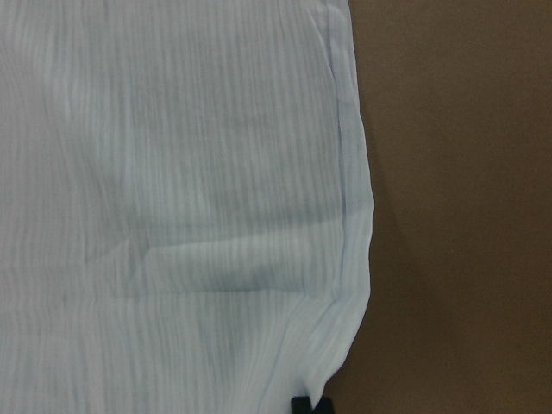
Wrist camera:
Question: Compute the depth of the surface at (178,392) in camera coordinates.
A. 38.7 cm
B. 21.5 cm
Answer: B

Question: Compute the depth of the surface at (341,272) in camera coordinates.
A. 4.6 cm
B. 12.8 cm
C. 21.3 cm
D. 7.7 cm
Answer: C

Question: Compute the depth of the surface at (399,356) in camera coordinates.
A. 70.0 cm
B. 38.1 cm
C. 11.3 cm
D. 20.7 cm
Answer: D

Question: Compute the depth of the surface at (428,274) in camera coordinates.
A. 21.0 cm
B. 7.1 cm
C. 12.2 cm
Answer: A

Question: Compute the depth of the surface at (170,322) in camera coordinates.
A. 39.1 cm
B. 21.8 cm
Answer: B

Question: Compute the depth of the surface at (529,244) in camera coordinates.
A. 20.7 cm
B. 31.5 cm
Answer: A

